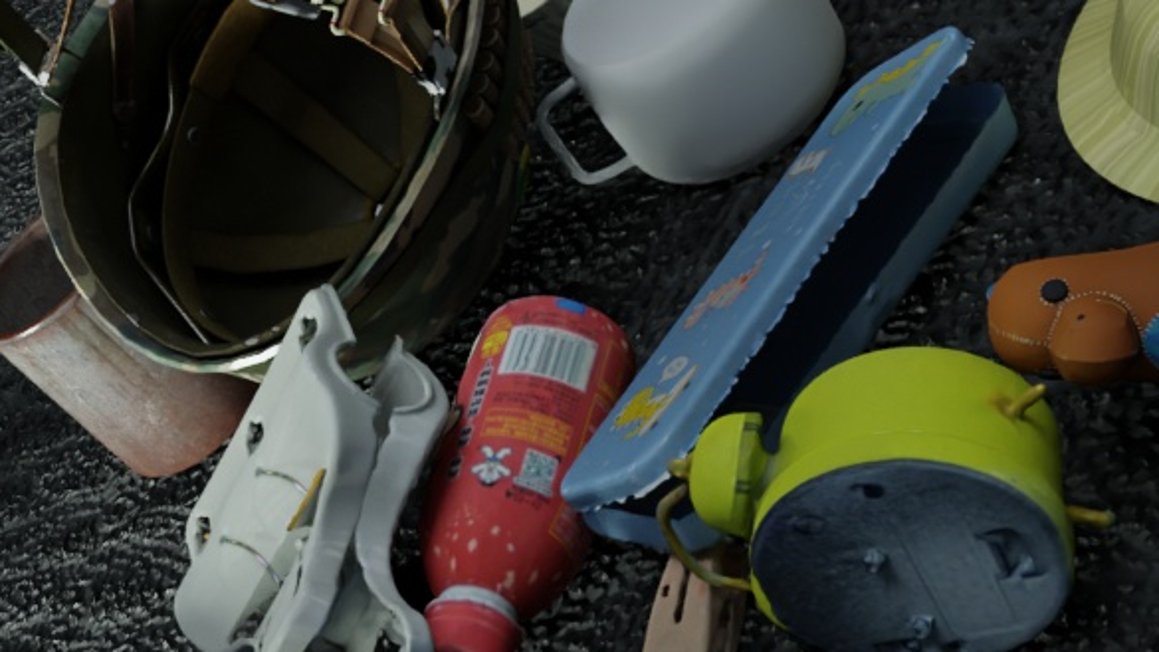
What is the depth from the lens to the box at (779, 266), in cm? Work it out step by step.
Opposite edges: (970, 45), (607, 540)
True size across the line of sight ≈ 19.9 cm
Apparent size = √((970 − 607)² + (540 − 45)²) = 614 px
Focal length ≈ 1820 px
Distance = focal length × true size ÷ apparent size = 1820 × 19.9 ÷ 614 = 59.0 cm
